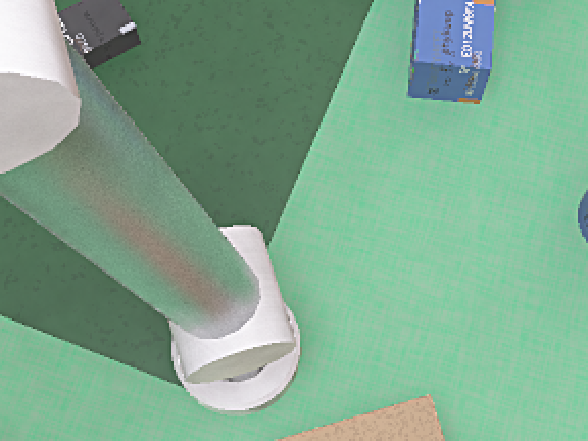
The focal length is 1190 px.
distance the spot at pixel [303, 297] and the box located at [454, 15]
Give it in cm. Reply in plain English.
Roughly 26.5 centimeters in a straight line.
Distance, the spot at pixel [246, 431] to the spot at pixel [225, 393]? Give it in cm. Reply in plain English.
approx 4.7 centimeters
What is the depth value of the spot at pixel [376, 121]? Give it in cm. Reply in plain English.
Close to 103.0 centimeters.
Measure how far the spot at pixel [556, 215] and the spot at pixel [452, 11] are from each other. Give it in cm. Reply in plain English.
approx 19.5 centimeters
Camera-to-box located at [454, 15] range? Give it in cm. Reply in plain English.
It's 97.7 centimeters away.
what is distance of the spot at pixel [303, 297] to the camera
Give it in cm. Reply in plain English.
Somewhere near 98.6 centimeters.
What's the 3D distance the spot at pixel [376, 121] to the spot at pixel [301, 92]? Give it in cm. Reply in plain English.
Somewhere around 7.1 centimeters.
